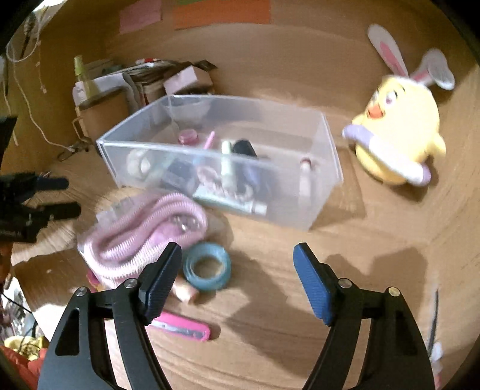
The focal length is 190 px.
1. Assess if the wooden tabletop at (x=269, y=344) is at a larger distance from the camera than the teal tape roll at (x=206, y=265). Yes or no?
no
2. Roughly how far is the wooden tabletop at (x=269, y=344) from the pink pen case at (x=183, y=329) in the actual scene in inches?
Somewhere around 2.7 inches.
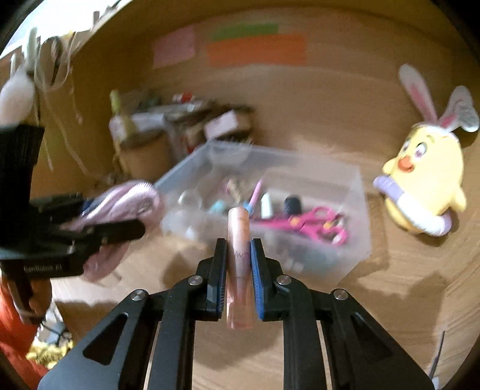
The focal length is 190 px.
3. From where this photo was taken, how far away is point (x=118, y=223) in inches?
That's 5.0 inches.
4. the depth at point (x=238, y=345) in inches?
The depth is 5.6 inches.
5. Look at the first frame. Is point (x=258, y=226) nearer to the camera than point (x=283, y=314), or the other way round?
Point (x=283, y=314) is closer to the camera.
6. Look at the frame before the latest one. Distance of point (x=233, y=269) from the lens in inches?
Somewhere near 6.1 inches.
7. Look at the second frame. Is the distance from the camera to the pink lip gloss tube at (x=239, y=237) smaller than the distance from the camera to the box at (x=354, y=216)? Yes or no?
yes
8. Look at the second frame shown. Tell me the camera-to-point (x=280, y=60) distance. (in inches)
Estimated at 10.6 inches.
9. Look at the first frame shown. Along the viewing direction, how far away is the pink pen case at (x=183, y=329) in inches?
About 4.4 inches from the camera.
